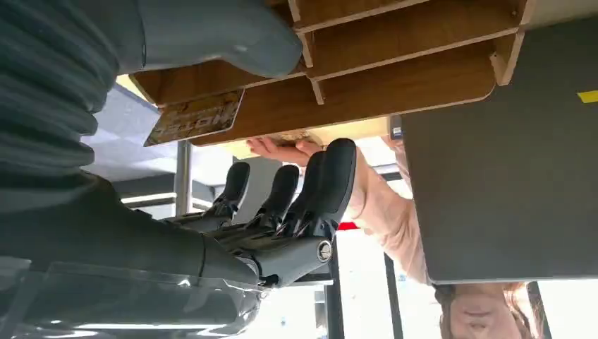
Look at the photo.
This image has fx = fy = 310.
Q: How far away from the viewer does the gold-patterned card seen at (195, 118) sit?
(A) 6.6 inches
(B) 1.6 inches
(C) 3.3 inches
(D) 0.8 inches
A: (A) 6.6 inches
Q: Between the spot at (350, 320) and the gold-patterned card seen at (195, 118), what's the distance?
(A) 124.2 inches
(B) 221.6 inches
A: (A) 124.2 inches
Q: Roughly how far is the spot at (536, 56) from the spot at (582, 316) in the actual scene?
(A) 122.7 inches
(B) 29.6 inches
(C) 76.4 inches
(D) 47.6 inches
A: (A) 122.7 inches
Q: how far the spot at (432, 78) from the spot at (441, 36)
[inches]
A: 1.1 inches
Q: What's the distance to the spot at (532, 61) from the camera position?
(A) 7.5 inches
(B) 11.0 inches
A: (B) 11.0 inches
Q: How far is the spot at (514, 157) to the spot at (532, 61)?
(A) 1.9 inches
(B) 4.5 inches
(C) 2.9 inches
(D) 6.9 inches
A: (B) 4.5 inches
